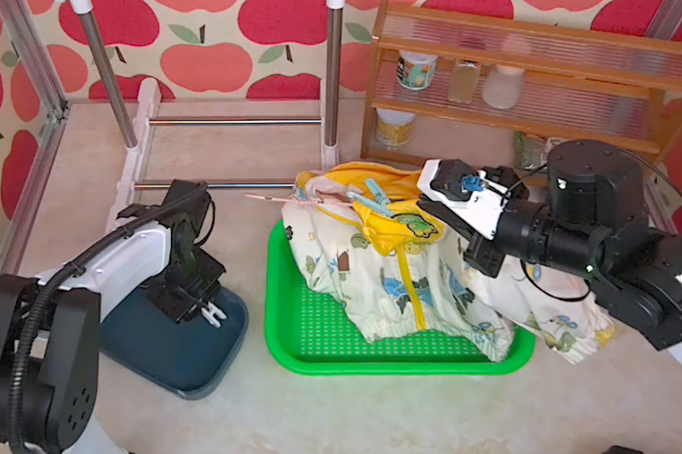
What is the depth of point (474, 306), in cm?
73.0
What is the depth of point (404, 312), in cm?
88.8
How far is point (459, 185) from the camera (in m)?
0.525
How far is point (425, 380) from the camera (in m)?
0.873
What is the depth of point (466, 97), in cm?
101.2
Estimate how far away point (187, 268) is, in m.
0.772
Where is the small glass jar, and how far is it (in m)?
(465, 71), 0.970 m
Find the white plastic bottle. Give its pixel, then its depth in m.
(503, 85), 1.008 m
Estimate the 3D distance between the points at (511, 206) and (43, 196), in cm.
86.1
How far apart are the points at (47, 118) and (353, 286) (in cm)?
78.4
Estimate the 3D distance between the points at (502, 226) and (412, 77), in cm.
49.7
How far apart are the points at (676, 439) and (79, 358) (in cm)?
80.7
